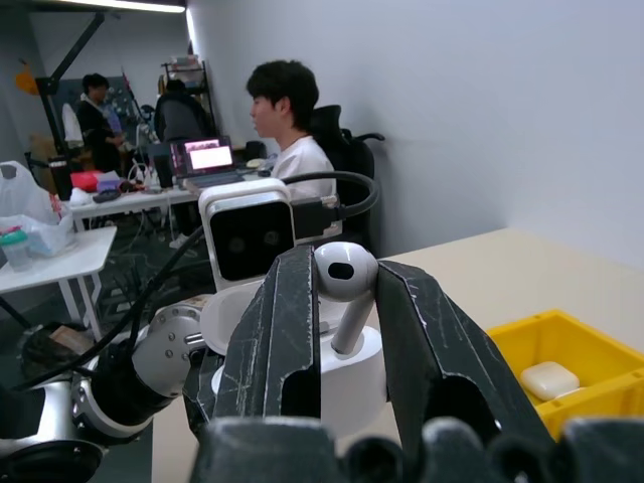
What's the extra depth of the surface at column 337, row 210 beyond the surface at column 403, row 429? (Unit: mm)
151 millimeters

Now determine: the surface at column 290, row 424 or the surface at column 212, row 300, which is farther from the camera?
the surface at column 212, row 300

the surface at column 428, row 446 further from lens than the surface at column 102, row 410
no

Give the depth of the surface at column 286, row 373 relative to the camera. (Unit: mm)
58 millimeters

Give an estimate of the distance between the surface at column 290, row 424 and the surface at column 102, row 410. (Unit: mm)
303 millimeters

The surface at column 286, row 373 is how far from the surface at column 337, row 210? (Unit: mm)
170 millimeters

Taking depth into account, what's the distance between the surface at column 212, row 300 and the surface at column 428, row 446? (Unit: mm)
160 millimeters

